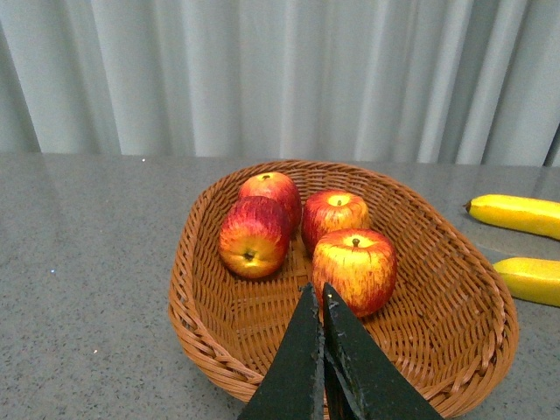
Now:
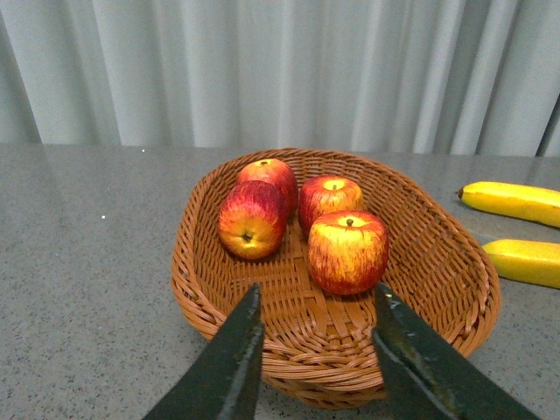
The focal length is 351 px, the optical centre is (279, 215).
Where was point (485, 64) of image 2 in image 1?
[491, 72]
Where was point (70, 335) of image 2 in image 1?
[63, 361]
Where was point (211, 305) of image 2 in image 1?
[210, 336]
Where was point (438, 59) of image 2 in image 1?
[444, 67]
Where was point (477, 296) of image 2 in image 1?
[492, 325]
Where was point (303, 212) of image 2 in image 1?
[306, 228]
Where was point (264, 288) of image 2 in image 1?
[266, 309]
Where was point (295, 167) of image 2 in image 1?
[298, 180]
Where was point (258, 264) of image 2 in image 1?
[260, 283]
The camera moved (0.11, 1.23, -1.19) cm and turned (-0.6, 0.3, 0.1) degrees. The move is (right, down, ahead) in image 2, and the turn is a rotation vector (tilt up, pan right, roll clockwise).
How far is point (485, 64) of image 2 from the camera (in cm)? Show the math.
In image 1: (491, 72)
Lens distortion: small
Without the rotation = (491, 72) rotated by (0.6, -0.3, -0.1) degrees = (489, 68)
Shift in x = 489 - 485 = 4 px, too small to triangulate
Depth ≈ 58.5 cm
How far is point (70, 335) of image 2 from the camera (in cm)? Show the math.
In image 1: (63, 361)
Lens distortion: small
Without the rotation = (63, 361) rotated by (0.6, -0.3, -0.1) degrees = (62, 358)
Shift in y = 358 - 335 = 23 px
Pixels from centre = 358 - 215 = 143 px
Depth = (focal length × move down - pixels from centre × move ahead) / shift = (351 × 1.23 - 143 × (-1.19)) / 23 = (431.73 - (-170.17)) / 23 = 601.9 / 23 = 26.2 cm
